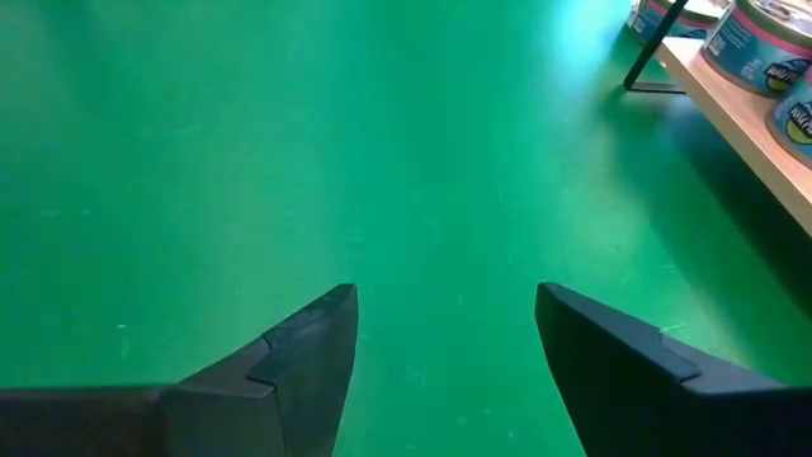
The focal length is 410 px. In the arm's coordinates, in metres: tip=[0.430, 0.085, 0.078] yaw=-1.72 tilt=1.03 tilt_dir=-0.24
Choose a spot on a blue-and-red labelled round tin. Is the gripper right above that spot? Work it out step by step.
Blue-and-red labelled round tin: at (791, 116)
Spot straight below the gripper: (407, 393)
Offset right in the image ~ 0.231 m
Offset up in the image ~ 0.161 m
Image right, in the arm's axes = (cos(yaw), sin(yaw)) = (cos(-1.72), sin(-1.72)) = (-0.149, -0.989)
Image up, in the arm's axes = (-sin(yaw), cos(yaw)) = (0.989, -0.149)
Move = offset right * image right + offset up * image up = 0.231 * (-0.149, -0.989) + 0.161 * (0.989, -0.149) = (0.125, -0.252) m
New position = tip + move = (0.430, 0.085) + (0.125, -0.252) = (0.555, -0.167) m
Distance to move = sqrt(0.125**2 + (-0.252)**2) = 0.281 m
Lined up (within 0.02 m)? 0.281 >= 0.02, so no
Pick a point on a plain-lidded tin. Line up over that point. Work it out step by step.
Plain-lidded tin: at (756, 48)
Spot straight below the gripper: (407, 393)
Offset right in the image ~ 0.226 m
Offset up in the image ~ 0.216 m
Image right, in the arm's axes = (cos(yaw), sin(yaw)) = (cos(-1.72), sin(-1.72)) = (-0.149, -0.989)
Image up, in the arm's axes = (-sin(yaw), cos(yaw)) = (0.989, -0.149)
Move = offset right * image right + offset up * image up = 0.226 * (-0.149, -0.989) + 0.216 * (0.989, -0.149) = (0.180, -0.256) m
New position = tip + move = (0.430, 0.085) + (0.180, -0.256) = (0.610, -0.171) m
Distance to move = sqrt(0.180**2 + (-0.256)**2) = 0.313 m
Lined up before the move (within 0.02 m)? 0.313 >= 0.02, so no
